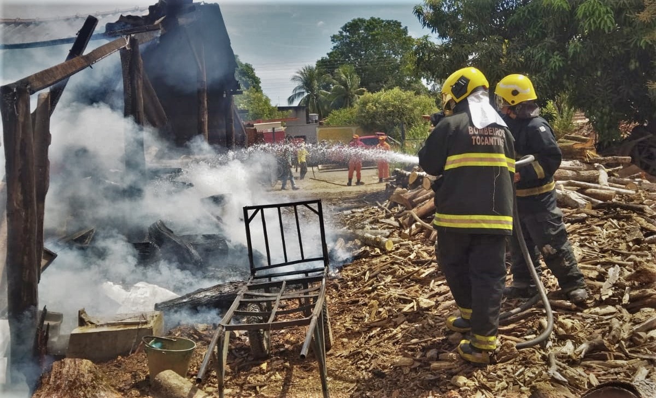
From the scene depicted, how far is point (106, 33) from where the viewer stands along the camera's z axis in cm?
645

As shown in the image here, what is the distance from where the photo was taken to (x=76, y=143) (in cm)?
663

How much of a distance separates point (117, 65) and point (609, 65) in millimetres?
10124

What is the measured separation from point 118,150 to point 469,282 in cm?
559

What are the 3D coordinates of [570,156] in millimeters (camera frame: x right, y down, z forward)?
(4801, -832, 9406)

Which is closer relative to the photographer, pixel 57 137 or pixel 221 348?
pixel 221 348

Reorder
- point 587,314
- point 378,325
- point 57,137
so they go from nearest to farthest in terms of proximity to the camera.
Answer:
point 587,314
point 378,325
point 57,137

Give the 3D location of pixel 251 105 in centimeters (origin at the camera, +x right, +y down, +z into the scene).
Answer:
(-801, -988, 5003)

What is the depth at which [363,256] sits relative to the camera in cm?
706

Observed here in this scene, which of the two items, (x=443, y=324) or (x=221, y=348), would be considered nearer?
(x=221, y=348)

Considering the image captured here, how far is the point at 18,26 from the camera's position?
811 cm

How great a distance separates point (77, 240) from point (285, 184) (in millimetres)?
11276

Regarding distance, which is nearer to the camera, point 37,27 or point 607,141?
point 37,27

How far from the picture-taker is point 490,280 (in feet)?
10.6

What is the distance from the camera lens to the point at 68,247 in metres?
5.80

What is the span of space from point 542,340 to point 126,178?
230 inches

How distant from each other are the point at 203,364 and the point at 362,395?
4.20ft

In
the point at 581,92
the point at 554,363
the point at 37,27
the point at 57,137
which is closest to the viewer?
the point at 554,363

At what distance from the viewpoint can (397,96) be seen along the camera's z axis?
31875mm

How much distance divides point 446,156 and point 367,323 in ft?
7.11

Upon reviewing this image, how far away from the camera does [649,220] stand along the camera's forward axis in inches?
226

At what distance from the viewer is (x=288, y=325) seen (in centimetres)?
327

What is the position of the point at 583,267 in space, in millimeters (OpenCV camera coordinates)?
(2424, 648, 4516)
